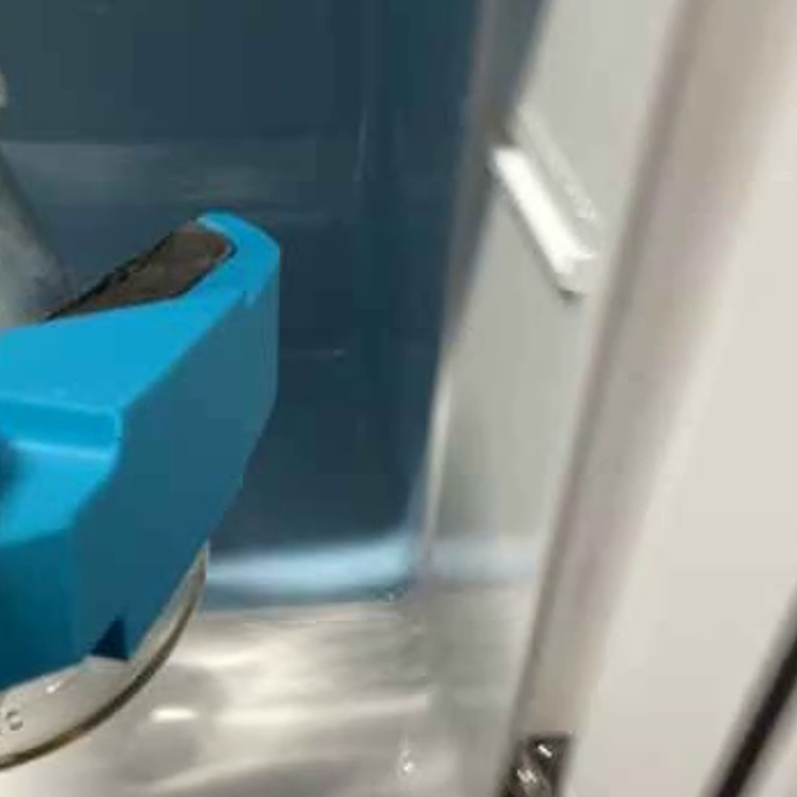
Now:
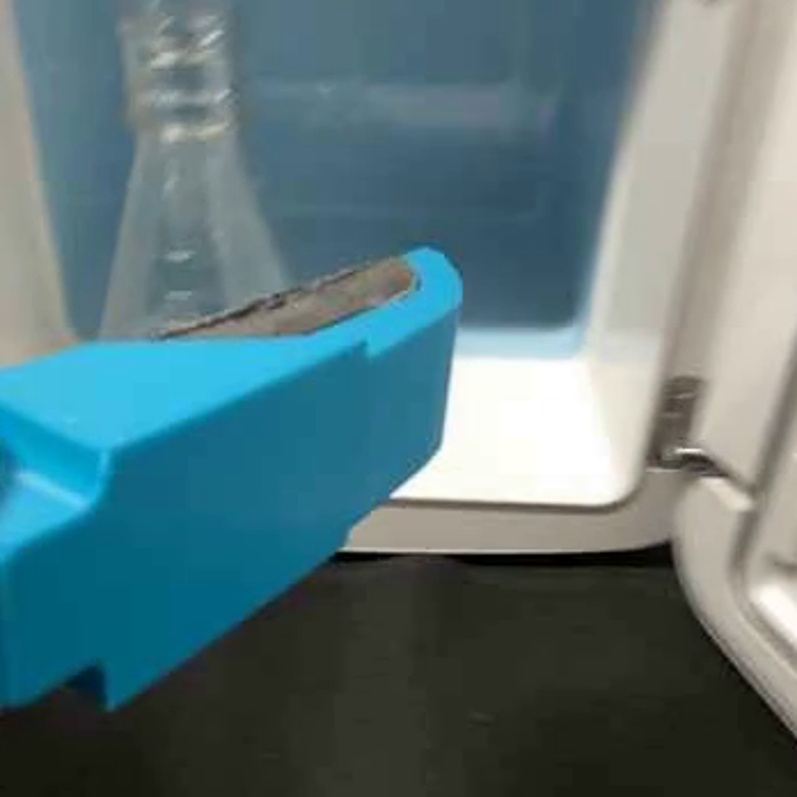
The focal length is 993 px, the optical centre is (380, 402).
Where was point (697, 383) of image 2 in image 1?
[566, 741]
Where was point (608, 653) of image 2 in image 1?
out of view
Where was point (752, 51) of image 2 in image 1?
[622, 385]
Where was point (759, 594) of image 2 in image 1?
out of view
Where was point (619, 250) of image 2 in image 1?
[444, 495]
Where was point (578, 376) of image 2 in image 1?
[403, 622]
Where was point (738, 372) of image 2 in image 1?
[619, 770]
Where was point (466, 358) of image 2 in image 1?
[258, 602]
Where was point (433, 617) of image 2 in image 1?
out of view
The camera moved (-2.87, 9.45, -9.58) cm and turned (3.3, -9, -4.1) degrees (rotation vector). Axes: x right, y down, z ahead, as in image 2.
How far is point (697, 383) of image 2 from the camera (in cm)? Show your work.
In image 1: (566, 741)
Lens distortion: small
With the camera's turn undone = (566, 741) rotated by (-3.3, 9, 4.1) degrees = (711, 841)
Disparity in y = 841 - 383 = 458 px
Pixels from centre = 841 - 402 = 439 px
Depth = (focal length × move down - pixels from centre × move ahead) / disparity = (993 × 9.45 - 439 × (-9.58)) / 458 = (9383.85 - (-4205.62)) / 458 = 13589.47 / 458 = 29.7 cm
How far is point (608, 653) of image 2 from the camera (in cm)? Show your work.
In image 1: out of view, so can't triangulate
Depth by eye ≈ 30.8 cm
